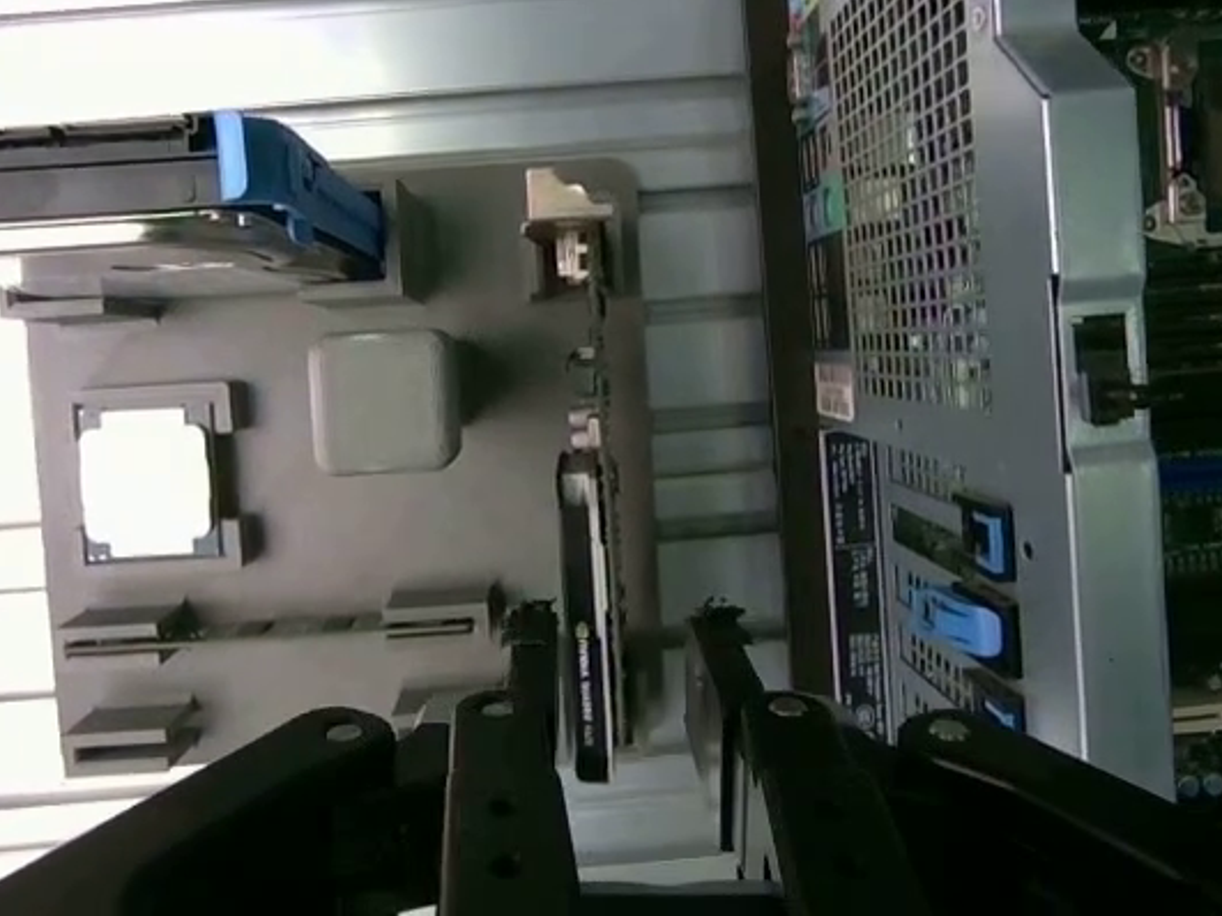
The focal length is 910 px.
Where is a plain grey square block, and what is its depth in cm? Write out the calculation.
Position in the image: (383, 387)
Edge pixels: (311, 406), (456, 398)
Size in the image = sqrt((456 - 311)^2 + (406 - 398)^2) = 145 px
True size: about 2.9 cm
Distance from the camera = focal length * true size / size in the image = 910 * 2.9 / 145 = 18.2 cm
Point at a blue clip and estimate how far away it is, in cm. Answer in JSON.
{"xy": [951, 617], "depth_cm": 20.0}
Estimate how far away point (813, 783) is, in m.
0.088
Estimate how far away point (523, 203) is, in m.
0.312
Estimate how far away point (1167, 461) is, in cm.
31.1
